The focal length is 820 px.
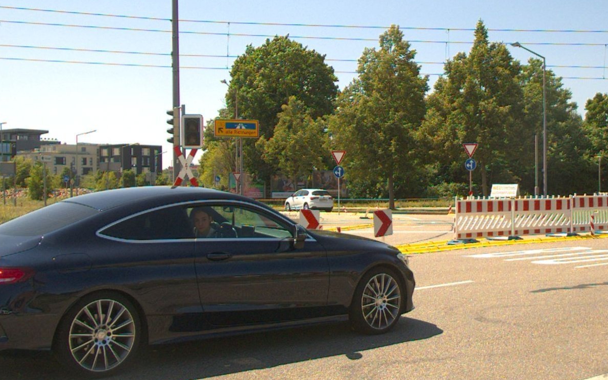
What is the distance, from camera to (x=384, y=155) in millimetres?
58735

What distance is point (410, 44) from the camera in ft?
207

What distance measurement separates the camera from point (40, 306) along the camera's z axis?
6.12 meters

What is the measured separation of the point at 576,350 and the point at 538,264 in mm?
7514

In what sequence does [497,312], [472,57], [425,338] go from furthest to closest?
[472,57], [497,312], [425,338]

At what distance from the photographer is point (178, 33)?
3408cm

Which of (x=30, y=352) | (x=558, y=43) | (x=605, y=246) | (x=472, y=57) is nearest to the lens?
(x=30, y=352)

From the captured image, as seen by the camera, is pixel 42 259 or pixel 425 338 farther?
pixel 425 338

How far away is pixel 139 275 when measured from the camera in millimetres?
6506

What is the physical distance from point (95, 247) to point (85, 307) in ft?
1.52

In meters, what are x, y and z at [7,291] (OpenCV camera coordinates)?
(-2.08, 0.68, 5.98)

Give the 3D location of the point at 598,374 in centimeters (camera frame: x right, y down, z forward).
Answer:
(231, 139, 634)

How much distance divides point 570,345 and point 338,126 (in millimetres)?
54833

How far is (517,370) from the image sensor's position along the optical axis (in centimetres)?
658

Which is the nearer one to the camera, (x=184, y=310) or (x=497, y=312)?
(x=184, y=310)

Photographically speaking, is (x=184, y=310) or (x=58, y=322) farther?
(x=184, y=310)

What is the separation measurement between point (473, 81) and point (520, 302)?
1823 inches

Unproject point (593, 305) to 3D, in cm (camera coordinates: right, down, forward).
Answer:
(346, 132, 963)

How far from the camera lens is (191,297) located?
682 cm

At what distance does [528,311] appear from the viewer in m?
9.37

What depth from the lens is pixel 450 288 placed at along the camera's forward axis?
1123 centimetres

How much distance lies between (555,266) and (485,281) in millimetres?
2643

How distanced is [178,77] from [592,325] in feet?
90.2
